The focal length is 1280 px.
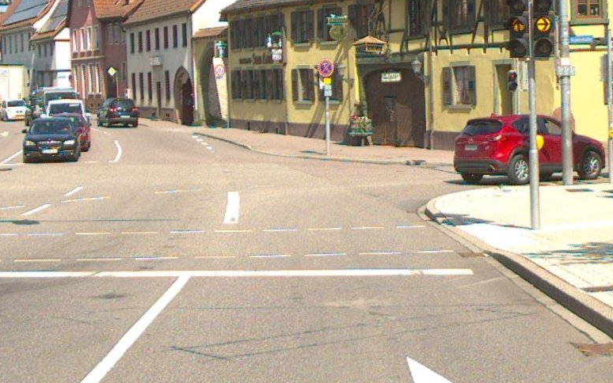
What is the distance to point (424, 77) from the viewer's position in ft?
165

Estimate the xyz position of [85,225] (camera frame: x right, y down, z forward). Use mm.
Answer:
(-3668, 539, 21433)

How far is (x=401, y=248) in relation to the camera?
662 inches

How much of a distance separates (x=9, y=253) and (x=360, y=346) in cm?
878

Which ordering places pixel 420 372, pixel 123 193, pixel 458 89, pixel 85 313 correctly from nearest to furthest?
pixel 420 372, pixel 85 313, pixel 123 193, pixel 458 89

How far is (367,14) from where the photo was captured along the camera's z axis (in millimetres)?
53848

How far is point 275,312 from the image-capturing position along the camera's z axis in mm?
11048

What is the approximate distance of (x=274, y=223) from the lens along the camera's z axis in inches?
837

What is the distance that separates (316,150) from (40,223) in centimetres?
2860

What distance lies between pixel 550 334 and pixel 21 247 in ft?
32.8

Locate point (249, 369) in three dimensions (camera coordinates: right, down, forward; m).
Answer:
(-0.36, 1.08, 8.24)

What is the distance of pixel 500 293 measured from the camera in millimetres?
12090

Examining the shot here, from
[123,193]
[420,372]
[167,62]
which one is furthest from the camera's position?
[167,62]

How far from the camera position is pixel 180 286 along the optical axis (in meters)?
13.0

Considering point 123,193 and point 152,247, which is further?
point 123,193

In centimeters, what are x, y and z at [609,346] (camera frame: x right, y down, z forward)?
(212, 104, 895)

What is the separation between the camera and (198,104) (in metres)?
73.1

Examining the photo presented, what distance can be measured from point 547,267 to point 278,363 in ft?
17.9

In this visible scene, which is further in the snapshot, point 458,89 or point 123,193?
point 458,89

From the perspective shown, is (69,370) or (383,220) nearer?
(69,370)

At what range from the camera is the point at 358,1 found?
53738mm

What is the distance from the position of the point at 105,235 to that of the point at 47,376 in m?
11.6

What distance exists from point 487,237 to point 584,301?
23.6 ft
